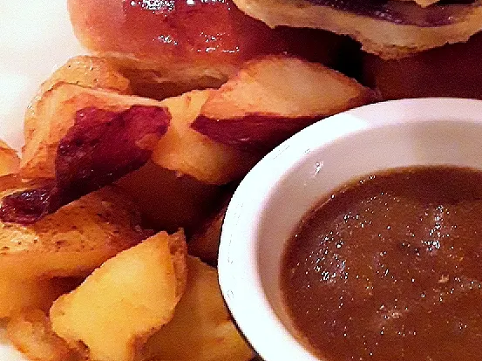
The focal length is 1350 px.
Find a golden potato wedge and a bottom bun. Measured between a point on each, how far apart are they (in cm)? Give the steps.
Golden potato wedge: pixel (276, 101), depth ≈ 27.6 cm
Bottom bun: pixel (425, 22), depth ≈ 28.1 cm
Gap in the image plane ≈ 3.5 cm
Depth gap = 28.1 − 27.6 = 0.5 cm
Total distance = √(gap in the image plane² + depth gap²) = √(3.5² + 0.5²) = 3.5 cm
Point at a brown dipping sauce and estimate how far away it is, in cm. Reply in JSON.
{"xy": [448, 287], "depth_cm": 24.7}
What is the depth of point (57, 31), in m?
0.33
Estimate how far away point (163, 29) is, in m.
0.30
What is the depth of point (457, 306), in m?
0.24
